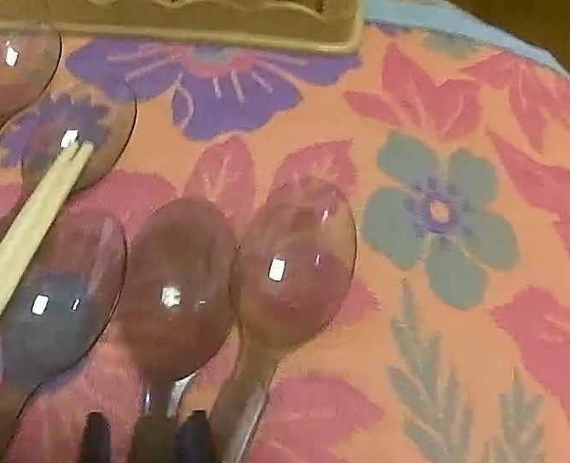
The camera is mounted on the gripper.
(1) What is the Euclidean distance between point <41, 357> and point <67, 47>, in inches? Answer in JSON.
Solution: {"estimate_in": 5.7}
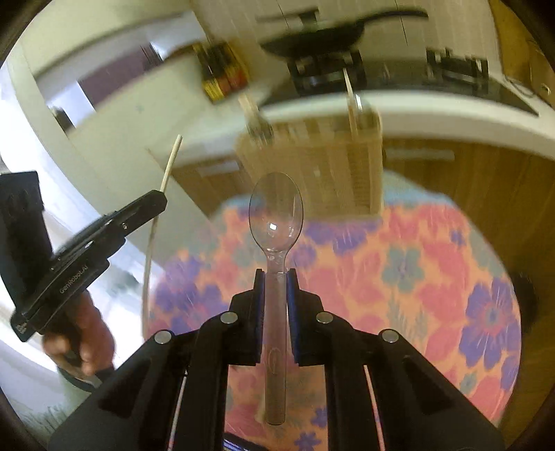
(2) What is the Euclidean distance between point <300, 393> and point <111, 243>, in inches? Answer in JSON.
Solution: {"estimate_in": 9.5}
